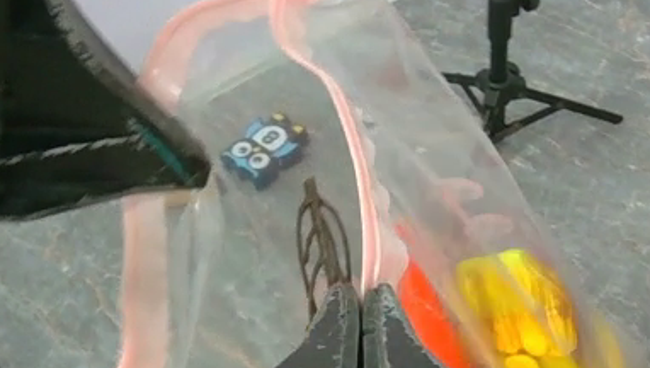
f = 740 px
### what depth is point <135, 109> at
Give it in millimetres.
Roughly 244 mm.

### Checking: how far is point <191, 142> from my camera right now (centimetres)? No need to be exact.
Estimated at 27 cm.

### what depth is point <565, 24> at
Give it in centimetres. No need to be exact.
Maybe 71 cm.

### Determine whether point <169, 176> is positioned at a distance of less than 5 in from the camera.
Nope.

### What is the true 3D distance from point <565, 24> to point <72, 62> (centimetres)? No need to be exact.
59 cm

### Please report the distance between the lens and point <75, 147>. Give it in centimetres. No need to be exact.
I'd say 24 cm.

